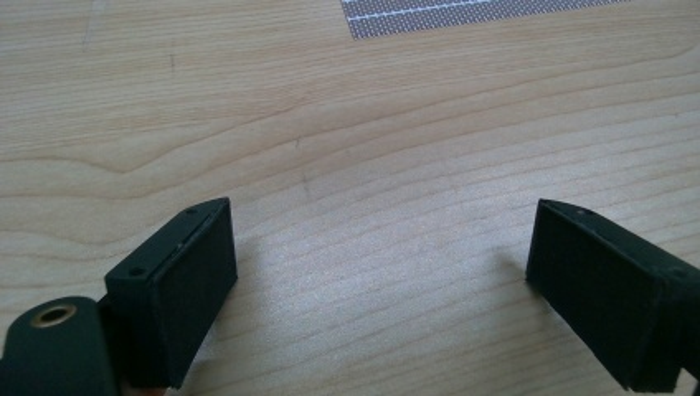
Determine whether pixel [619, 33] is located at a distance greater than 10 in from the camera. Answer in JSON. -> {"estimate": false}
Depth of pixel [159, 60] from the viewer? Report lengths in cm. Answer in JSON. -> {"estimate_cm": 14.0}
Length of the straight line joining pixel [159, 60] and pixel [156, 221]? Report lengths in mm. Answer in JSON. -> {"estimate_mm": 71}
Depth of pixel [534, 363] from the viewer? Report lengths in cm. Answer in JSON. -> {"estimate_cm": 9.0}
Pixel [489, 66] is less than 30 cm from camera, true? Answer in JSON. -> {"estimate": true}
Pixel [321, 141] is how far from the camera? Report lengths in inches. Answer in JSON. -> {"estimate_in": 4.8}
